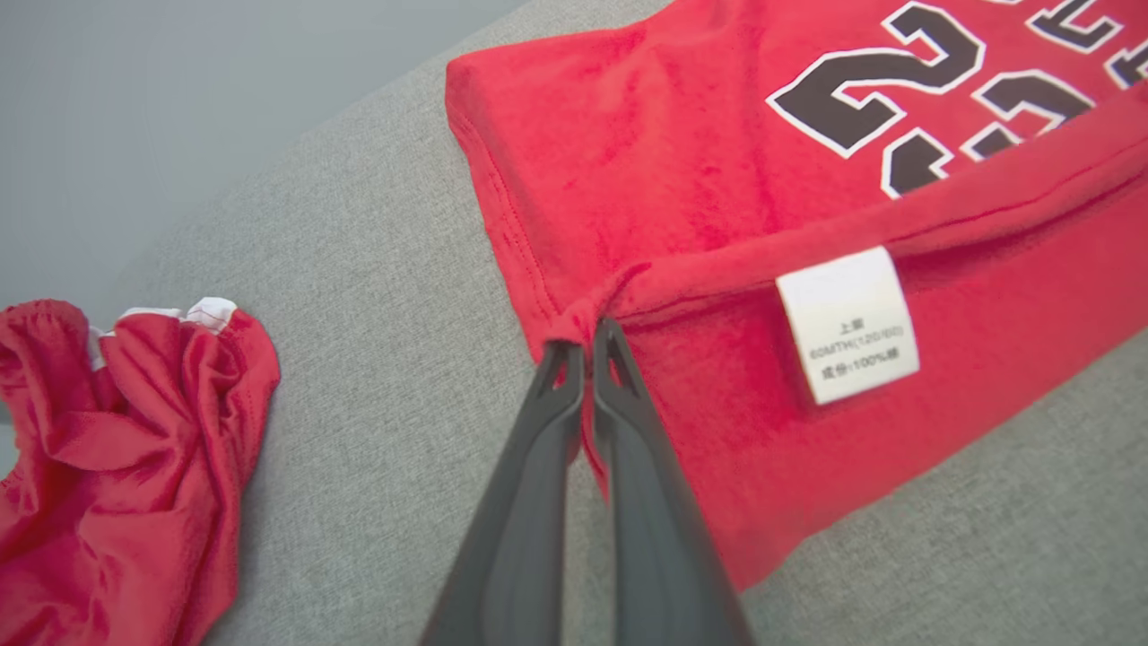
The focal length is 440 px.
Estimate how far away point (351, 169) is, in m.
0.25
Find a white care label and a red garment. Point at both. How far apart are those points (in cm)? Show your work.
White care label: pixel (850, 324), depth ≈ 10.6 cm
Red garment: pixel (137, 427), depth ≈ 16.3 cm
Offset across the image ≈ 24.2 cm
Depth offset = 16.3 - 10.6 = 5.7 cm
Total distance = sqrt(offset across the image^2 + depth offset^2) = sqrt(24.2^2 + 5.7^2) = 24.9 cm
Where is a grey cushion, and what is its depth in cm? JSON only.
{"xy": [994, 557], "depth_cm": 11.3}
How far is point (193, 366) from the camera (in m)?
0.19
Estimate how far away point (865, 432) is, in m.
0.13
